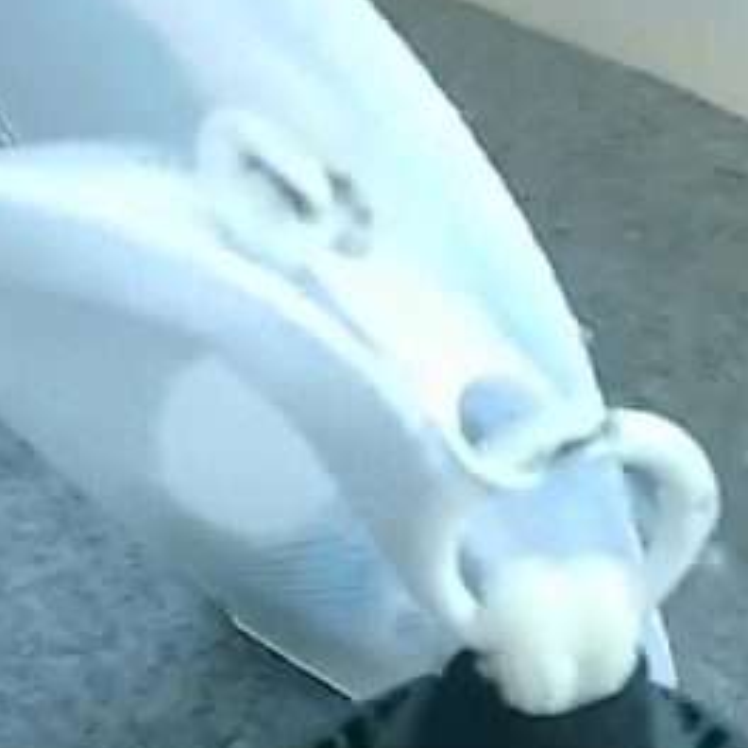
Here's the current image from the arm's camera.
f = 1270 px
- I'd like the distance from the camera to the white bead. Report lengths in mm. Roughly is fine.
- 111 mm
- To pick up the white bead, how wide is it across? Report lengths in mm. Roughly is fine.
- 15 mm
